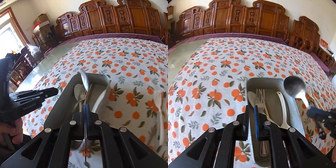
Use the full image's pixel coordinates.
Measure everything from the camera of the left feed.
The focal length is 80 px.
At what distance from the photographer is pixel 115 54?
365mm

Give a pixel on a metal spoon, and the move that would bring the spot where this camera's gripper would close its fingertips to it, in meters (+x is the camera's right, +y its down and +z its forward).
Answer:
[84,80], offset (-0.002, -0.049, 0.026)

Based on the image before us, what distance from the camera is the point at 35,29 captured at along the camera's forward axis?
1.332 metres

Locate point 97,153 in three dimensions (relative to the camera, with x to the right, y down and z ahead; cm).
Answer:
(3.2, 16.3, 13.2)

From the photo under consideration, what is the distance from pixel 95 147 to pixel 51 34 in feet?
6.654

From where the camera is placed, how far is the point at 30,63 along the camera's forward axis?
4.311 feet

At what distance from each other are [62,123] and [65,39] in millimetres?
1856

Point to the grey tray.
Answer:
(59, 103)

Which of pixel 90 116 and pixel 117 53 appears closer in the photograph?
pixel 90 116

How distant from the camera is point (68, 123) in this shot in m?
0.076

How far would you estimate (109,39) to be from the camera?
0.544 m

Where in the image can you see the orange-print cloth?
[130,64]

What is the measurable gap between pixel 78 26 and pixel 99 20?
45.2 cm

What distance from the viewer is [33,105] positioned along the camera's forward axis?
0.110 m

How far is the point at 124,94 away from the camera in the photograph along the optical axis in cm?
21.4

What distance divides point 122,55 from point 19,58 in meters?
1.262

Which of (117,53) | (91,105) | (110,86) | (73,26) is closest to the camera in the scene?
(91,105)

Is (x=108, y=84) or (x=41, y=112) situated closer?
(x=108, y=84)

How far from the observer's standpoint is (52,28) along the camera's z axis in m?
1.591

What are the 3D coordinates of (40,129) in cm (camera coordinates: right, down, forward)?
(-16.2, 16.4, 22.7)
